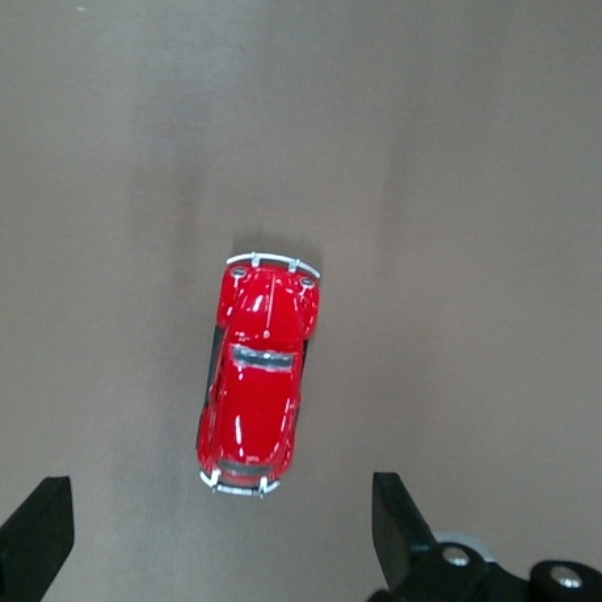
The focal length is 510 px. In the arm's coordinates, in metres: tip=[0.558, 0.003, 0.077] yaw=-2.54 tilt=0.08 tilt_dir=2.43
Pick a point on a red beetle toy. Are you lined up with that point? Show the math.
Red beetle toy: at (256, 375)
Going straight down, the gripper lands at: (230, 415)
Offset right in the image ≈ 0.010 m
Offset up in the image ≈ 0.017 m
Image right, in the arm's axes = (cos(yaw), sin(yaw)) = (cos(-2.54), sin(-2.54)) = (-0.824, -0.566)
Image up, in the arm's axes = (-sin(yaw), cos(yaw)) = (0.566, -0.824)
Move = offset right × image right + offset up × image up = 0.010 × (-0.824, -0.566) + 0.017 × (0.566, -0.824) = (0.001, -0.020) m
Goal = tip + move = (0.558, 0.003) + (0.001, -0.020) = (0.559, -0.017) m
Distance to move = √(0.001² + (-0.020)²) = 0.02002 m
Lined up (within 0.02 m)? 0.02002 ≥ 0.02, so no
